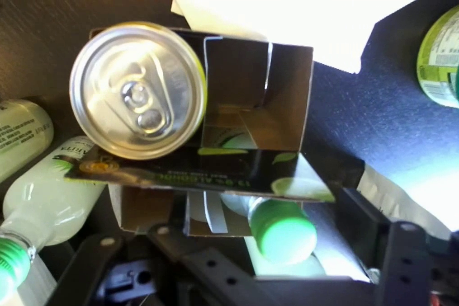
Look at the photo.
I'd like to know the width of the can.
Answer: approx. 57mm
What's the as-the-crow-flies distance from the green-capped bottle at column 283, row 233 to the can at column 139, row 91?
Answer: approx. 85mm
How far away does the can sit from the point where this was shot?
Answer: approx. 139mm
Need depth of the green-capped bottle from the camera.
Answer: approx. 139mm
